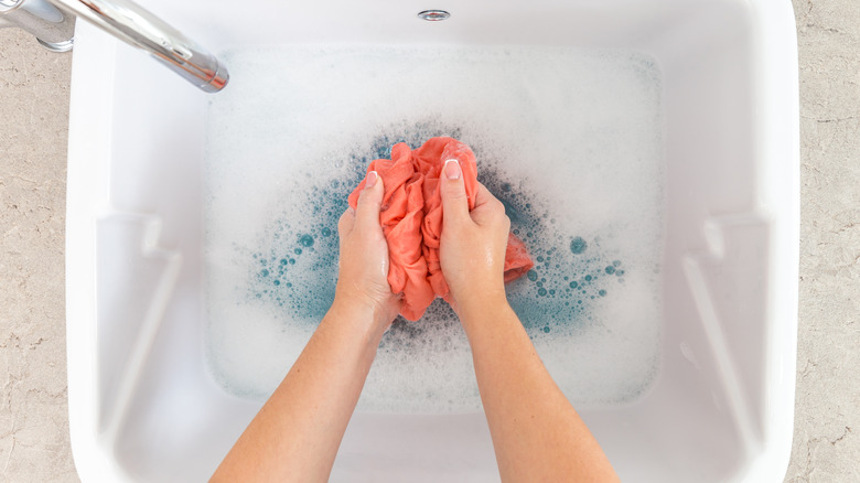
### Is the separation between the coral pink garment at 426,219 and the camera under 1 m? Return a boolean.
true

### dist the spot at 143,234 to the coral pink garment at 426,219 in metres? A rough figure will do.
~0.24 m

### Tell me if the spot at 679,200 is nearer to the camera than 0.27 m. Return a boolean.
false

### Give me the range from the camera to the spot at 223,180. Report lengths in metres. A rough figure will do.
~0.59 m

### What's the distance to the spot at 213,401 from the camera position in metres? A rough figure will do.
~0.58 m

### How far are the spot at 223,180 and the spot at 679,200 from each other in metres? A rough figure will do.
~0.42 m

